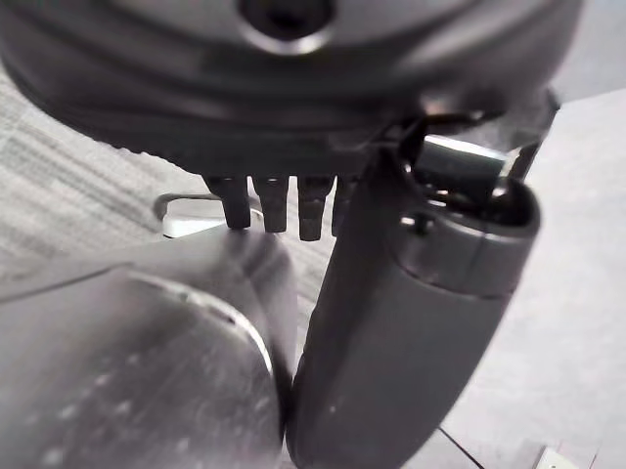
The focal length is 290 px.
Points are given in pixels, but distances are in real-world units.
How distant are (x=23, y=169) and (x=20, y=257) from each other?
0.159 meters

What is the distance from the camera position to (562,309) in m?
0.647

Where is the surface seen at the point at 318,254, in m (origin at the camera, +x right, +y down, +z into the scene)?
(0.014, 0.029, 0.720)

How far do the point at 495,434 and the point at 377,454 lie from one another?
800 mm

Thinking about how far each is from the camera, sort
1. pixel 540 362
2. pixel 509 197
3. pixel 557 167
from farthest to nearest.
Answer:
pixel 557 167 → pixel 540 362 → pixel 509 197

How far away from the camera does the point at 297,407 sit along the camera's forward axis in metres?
0.074

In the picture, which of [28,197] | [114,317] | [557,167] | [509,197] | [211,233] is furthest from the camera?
[557,167]

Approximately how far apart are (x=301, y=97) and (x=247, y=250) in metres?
0.102

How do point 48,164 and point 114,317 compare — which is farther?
point 48,164

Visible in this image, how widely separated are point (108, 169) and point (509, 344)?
3.152 feet

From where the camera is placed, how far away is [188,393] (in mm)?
60

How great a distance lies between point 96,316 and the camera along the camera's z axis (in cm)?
7.2

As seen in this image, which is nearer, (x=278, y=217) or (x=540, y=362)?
(x=278, y=217)

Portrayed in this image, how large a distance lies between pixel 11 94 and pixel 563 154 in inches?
49.71

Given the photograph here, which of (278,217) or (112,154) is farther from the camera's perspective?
(112,154)

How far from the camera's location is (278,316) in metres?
0.101

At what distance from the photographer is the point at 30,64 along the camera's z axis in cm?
4.6

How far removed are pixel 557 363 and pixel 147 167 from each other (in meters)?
0.932

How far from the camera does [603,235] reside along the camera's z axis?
2.100 feet

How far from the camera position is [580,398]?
1.807 ft

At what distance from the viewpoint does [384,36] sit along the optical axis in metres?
0.039

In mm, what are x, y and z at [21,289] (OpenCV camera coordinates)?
(-85, 14, 85)

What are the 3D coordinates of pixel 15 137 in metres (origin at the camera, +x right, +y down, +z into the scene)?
(-0.526, -0.186, 0.512)
